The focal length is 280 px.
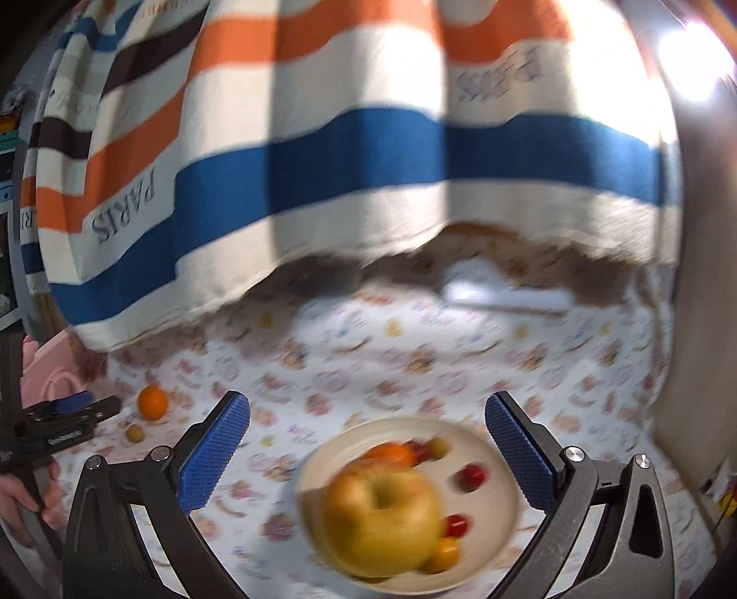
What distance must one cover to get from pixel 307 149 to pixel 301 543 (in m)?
0.325

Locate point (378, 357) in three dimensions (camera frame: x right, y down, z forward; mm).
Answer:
(10, 47, 281)

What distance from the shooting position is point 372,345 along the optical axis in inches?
10.90

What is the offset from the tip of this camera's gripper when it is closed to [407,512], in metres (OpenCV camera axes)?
(0.022, 0.083, 0.007)

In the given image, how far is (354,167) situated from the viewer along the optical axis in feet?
0.581

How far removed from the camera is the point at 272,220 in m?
0.217

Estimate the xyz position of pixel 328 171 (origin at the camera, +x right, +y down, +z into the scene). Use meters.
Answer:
(-0.031, -0.107, 0.197)

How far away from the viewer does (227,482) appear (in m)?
0.221

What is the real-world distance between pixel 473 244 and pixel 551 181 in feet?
0.620

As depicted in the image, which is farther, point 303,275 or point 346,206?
point 303,275

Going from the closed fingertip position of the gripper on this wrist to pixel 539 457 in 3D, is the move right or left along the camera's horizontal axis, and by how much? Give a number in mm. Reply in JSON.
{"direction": "right", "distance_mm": 47}

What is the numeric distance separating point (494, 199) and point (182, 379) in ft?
1.478

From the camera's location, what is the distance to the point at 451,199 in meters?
0.270

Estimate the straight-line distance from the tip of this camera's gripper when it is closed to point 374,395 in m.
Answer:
0.185

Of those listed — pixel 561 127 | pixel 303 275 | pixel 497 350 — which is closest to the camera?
pixel 561 127

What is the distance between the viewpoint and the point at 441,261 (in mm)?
362

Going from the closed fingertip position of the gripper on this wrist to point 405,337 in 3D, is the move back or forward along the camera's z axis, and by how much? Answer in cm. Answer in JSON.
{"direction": "forward", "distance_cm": 14.2}

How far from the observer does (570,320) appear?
25.1cm

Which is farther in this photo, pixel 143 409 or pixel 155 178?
pixel 143 409

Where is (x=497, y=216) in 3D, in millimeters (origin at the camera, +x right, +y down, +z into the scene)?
(138, -101, 269)

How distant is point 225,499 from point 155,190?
1.053 feet

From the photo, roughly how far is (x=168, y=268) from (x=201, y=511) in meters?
0.241

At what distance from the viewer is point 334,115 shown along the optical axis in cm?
17.5

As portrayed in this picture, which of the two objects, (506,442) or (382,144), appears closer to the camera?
(506,442)

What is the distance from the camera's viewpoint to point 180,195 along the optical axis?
0.535 feet

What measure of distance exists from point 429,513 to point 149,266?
0.333 metres

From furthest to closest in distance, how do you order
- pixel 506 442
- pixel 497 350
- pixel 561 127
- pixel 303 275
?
pixel 303 275, pixel 497 350, pixel 561 127, pixel 506 442
